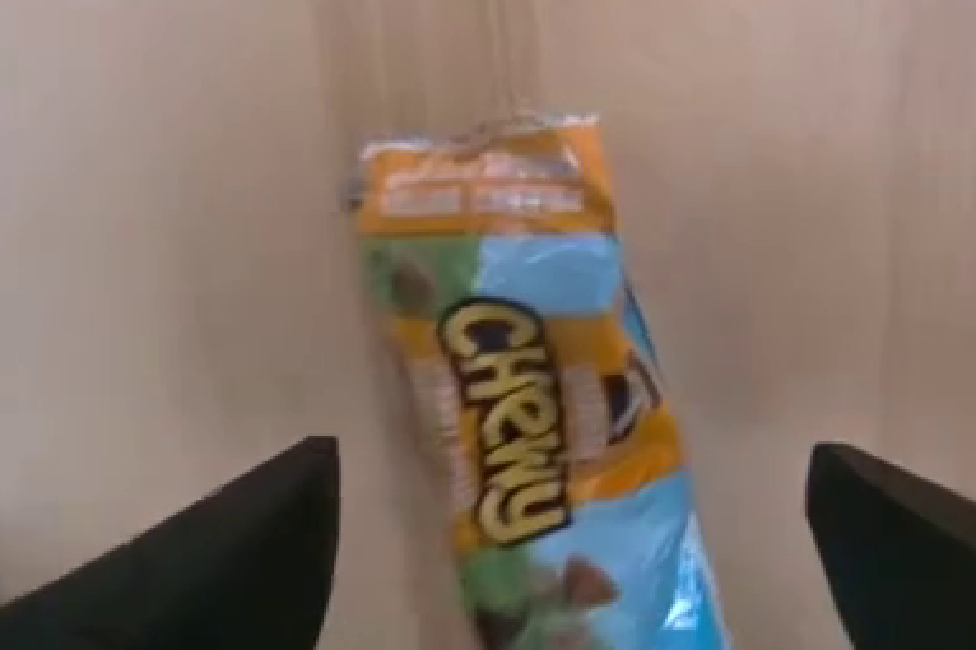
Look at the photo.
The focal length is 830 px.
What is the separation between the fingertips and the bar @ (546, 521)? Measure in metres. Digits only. 0.010
